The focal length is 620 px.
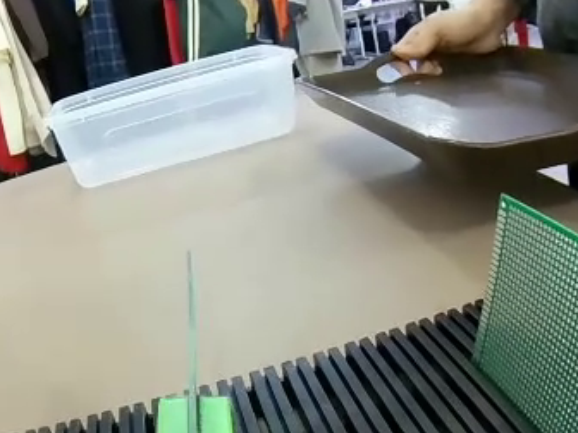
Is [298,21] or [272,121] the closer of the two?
[272,121]

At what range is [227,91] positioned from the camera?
0.731m

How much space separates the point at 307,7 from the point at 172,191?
8.948 feet

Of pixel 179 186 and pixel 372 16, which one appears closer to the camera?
pixel 179 186

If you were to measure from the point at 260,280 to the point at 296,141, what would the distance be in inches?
14.45

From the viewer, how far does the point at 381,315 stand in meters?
0.348

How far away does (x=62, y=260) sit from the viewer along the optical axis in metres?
0.527

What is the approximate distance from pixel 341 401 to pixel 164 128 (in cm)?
54.2

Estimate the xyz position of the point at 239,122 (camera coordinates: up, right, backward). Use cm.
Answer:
(11.6, -5.9, -76.2)

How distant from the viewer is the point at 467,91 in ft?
2.098

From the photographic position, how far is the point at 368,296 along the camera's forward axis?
0.370 meters

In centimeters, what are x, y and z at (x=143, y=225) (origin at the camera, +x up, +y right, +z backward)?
(-0.8, -13.6, -57.1)

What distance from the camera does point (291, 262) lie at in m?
0.436

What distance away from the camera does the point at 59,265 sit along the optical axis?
518 mm

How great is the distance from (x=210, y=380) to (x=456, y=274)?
0.166 metres

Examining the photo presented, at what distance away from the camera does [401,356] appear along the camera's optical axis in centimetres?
27.3

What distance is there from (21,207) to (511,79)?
0.610 m

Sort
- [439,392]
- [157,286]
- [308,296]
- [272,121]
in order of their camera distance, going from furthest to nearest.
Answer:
[272,121]
[157,286]
[308,296]
[439,392]

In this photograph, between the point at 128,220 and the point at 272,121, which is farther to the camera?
the point at 272,121

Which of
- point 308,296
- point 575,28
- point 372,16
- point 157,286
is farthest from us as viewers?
point 372,16

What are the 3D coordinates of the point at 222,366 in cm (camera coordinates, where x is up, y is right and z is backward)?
(-8.0, -3.4, -32.3)

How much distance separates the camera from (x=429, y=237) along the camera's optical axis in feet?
1.420

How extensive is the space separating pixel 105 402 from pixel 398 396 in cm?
15.6
